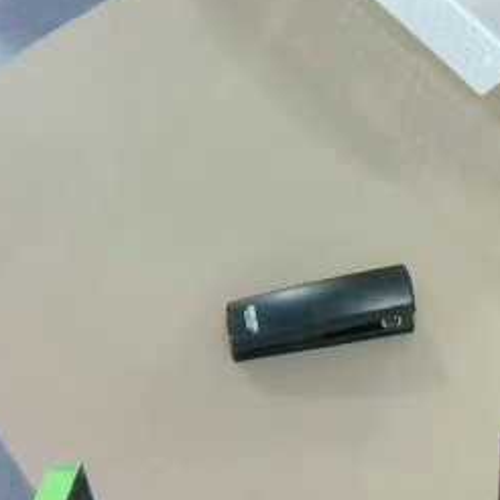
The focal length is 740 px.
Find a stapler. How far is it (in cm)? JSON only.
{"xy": [320, 314], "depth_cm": 43.5}
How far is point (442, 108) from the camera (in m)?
0.537
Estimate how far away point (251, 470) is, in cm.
44.4
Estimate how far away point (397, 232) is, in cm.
50.1
